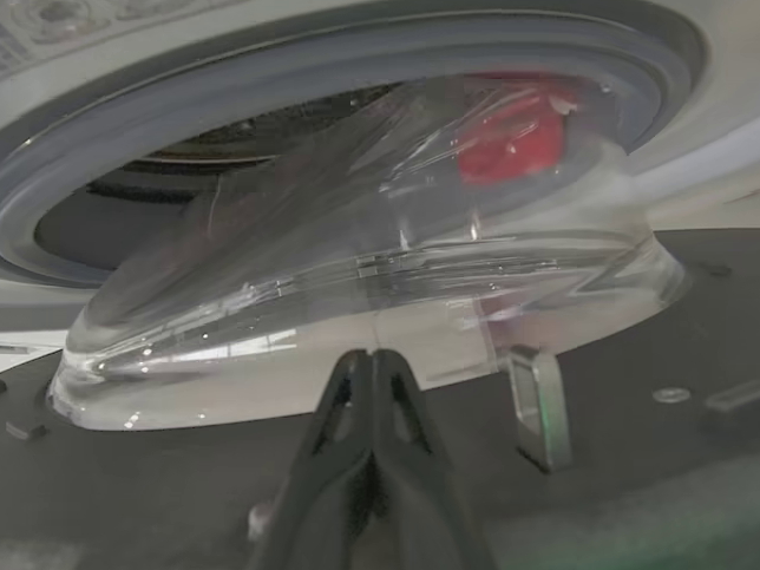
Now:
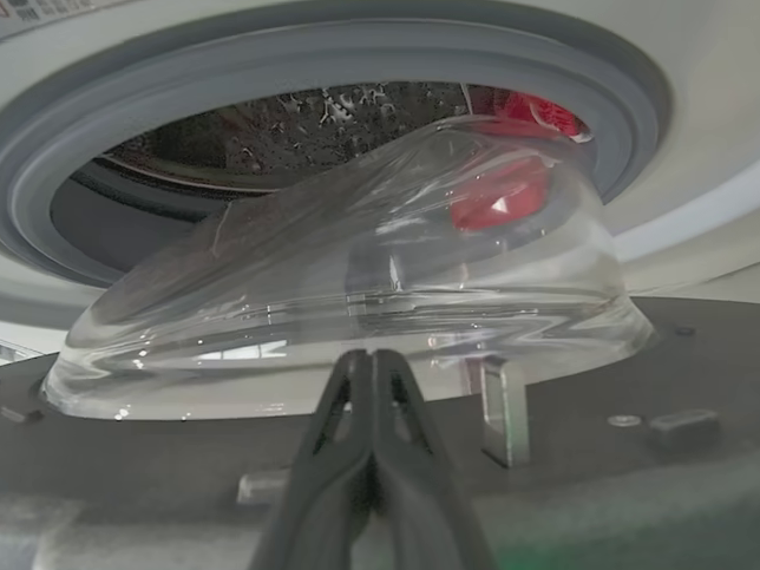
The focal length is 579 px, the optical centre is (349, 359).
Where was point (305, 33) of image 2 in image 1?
[288, 52]
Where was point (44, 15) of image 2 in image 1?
out of view
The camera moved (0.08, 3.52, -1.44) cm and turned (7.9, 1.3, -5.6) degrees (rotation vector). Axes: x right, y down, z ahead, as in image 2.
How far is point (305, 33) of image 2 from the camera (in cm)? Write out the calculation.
In image 1: (288, 52)
Lens distortion: small
Corrected for the turn = (288, 52) rotated by (-7.9, -1.3, 5.6) degrees = (304, 143)
Shift in y = 143 - 33 = 110 px
Pixels from centre = 143 - 359 = -216 px
Depth = (focal length × move down - pixels from centre × move ahead) / shift = (579 × 3.52 - (-216) × (-1.44)) / 110 = (2038.08 - 311.04) / 110 = 1727.04 / 110 = 15.7 cm
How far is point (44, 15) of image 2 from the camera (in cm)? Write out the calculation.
In image 1: out of view, so can't triangulate
Estimated depth ≈ 14.6 cm
